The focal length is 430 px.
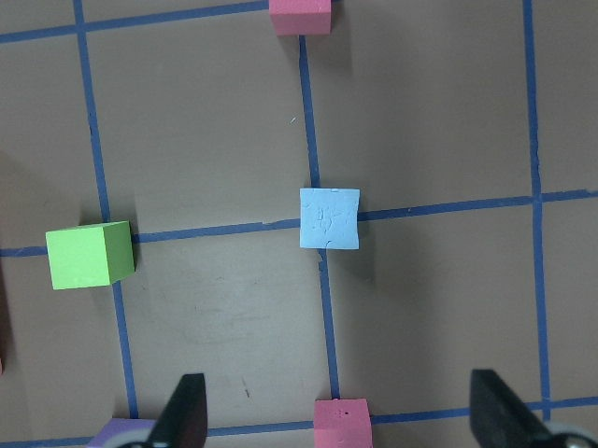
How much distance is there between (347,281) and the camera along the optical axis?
1.615 feet

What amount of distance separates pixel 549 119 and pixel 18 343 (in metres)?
0.659

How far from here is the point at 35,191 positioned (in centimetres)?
49.6

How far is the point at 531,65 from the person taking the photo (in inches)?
18.28

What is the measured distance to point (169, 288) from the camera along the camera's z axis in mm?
501

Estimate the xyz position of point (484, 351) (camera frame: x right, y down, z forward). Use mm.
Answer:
(208, 143, 493)

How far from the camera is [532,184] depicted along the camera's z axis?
1.559 ft

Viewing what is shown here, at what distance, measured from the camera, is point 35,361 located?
1.686 ft

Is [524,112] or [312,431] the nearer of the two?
[524,112]

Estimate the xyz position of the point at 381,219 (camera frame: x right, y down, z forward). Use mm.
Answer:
(90, -7, 485)

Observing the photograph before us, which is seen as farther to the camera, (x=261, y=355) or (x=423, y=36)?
(x=261, y=355)

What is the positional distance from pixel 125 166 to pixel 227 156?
0.116 meters

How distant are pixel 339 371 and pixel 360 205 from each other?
0.636 ft

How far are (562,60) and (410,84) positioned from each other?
0.163 meters

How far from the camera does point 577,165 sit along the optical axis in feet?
1.547

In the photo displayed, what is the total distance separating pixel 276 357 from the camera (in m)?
0.503

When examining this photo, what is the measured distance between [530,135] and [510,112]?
0.110 feet

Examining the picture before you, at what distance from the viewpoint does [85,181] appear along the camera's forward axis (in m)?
0.493

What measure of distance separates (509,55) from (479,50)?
32 mm

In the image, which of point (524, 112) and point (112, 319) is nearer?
point (524, 112)

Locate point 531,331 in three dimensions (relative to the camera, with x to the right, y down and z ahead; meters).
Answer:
(0.259, 0.120, 0.489)
